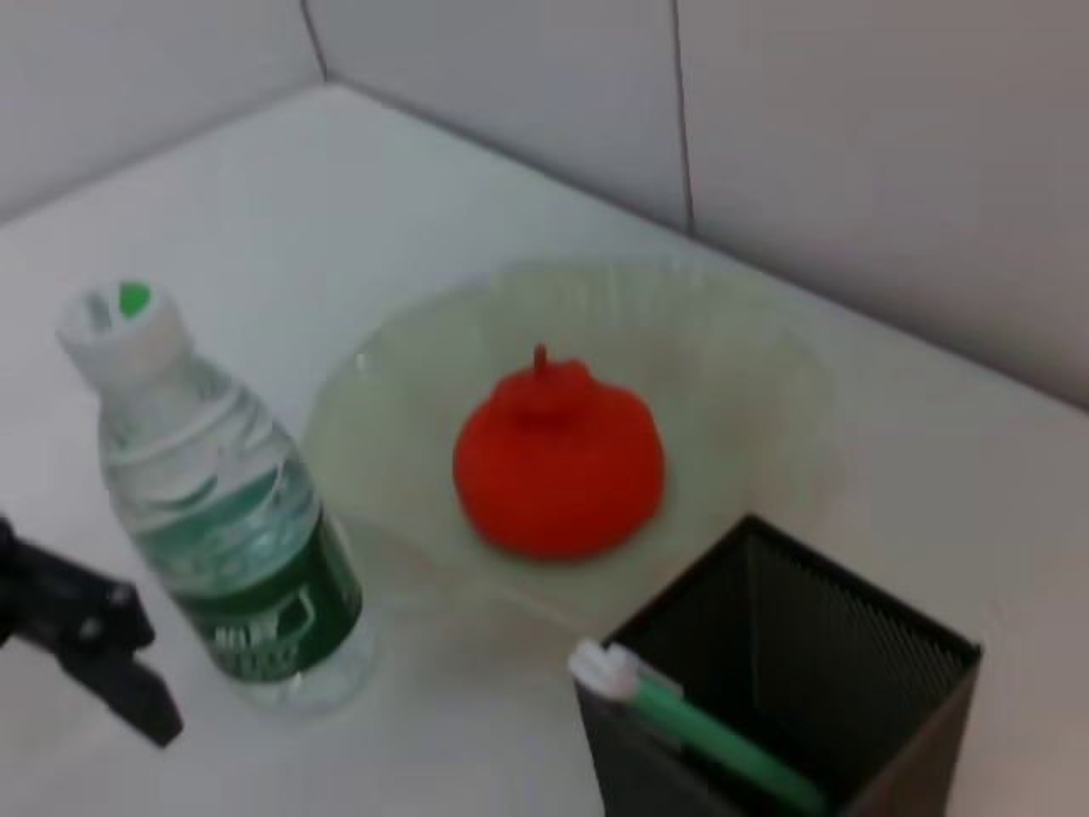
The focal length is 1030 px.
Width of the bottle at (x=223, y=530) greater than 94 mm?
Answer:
no
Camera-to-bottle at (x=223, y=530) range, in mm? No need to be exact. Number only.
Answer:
325
